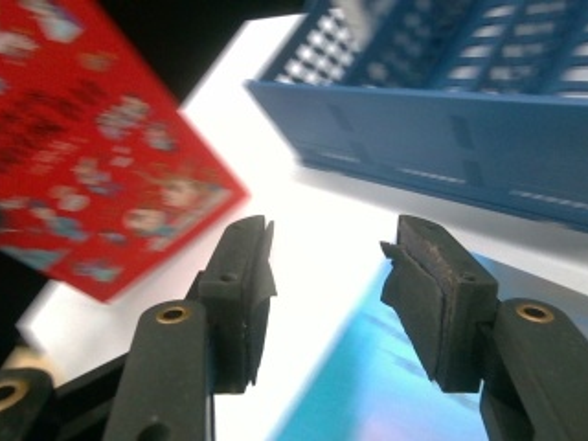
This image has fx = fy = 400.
When you look at this picture and think about how far things are from the camera, which would you say is nearer, the point at (355, 140) or the point at (239, 256)? Answer in a sentence.
That's the point at (239, 256).
How far away from the viewer does the point at (419, 289) sit (centimetres)? Answer in a sentence.
The depth is 8.6 centimeters.
Guess how far the point at (344, 302) is from the lens. Answer in centimetres. Tell me briefly.
About 27.0 centimeters.
Does the point at (252, 116) or the point at (357, 197) sit farther from the camera? Answer in a sentence.
The point at (252, 116) is the farther one.
How distant is the point at (359, 164) from the point at (355, 140) (centimetres)? Tell me briefly.
approx 2.9 centimeters
